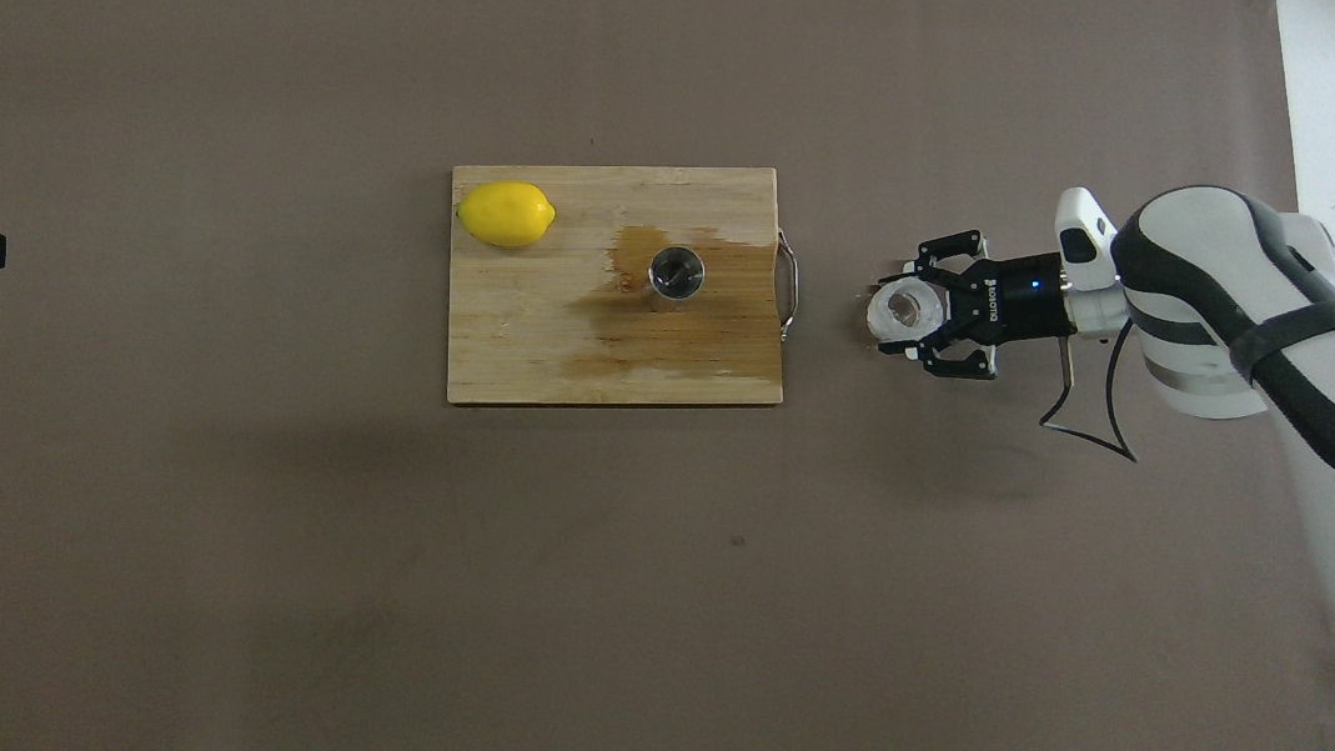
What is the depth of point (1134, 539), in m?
0.854
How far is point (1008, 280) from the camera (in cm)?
77.2
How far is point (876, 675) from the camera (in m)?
0.834
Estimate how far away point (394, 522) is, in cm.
85.0
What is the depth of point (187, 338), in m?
0.861
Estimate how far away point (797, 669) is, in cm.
83.2
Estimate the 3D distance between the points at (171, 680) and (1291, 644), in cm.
109.4
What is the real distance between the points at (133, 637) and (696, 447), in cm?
57.4
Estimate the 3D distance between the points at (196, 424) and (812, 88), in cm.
72.7
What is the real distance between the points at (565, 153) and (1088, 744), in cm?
77.6
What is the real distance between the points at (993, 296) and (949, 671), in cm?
36.8
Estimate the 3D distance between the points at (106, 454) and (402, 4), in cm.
55.4
